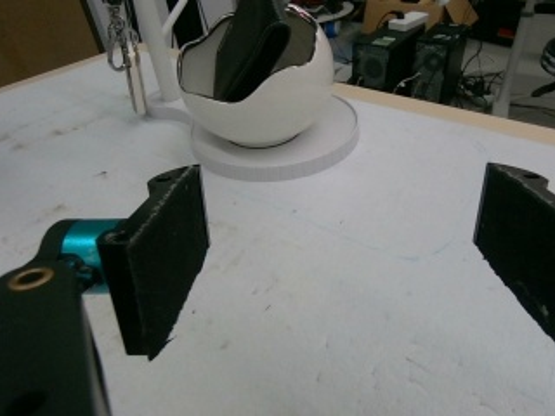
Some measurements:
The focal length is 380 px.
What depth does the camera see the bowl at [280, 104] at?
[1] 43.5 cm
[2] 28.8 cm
2

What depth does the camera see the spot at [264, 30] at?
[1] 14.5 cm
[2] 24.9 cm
2

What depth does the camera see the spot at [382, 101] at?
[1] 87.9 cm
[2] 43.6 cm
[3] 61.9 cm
2

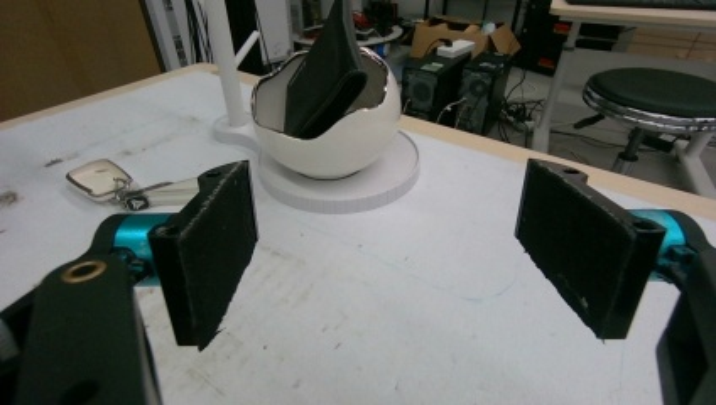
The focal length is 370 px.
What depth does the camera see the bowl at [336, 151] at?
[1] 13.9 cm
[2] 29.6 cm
2

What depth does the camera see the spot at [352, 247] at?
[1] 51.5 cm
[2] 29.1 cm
2

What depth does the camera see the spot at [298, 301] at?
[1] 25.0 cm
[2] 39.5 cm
1

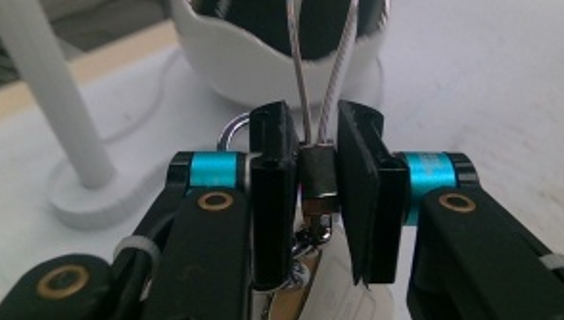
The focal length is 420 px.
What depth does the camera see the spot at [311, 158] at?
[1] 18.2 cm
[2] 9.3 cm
2

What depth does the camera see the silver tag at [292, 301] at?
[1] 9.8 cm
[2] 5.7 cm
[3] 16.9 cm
1

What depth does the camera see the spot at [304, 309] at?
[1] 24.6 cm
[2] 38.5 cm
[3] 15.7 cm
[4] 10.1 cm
4

